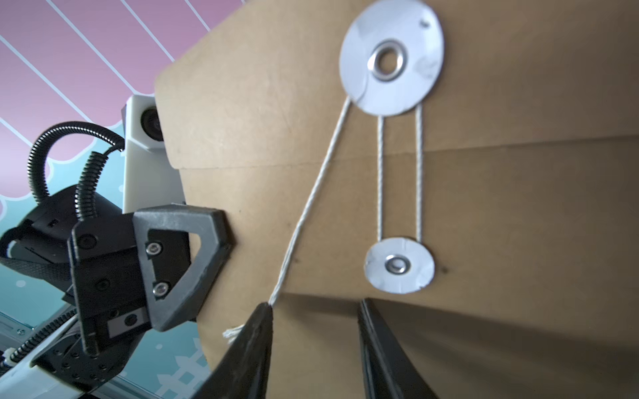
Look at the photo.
Which object lies further away from the lens, the spot at pixel (389, 337) or the spot at pixel (88, 279)?
=> spot at pixel (88, 279)
Which is the more distant of the spot at pixel (81, 242) and the spot at pixel (273, 273)?
=> spot at pixel (81, 242)
Is the spot at pixel (520, 350) nearer the camera than the spot at pixel (201, 96) is? Write 1 for yes and 0 for no.
=> 1
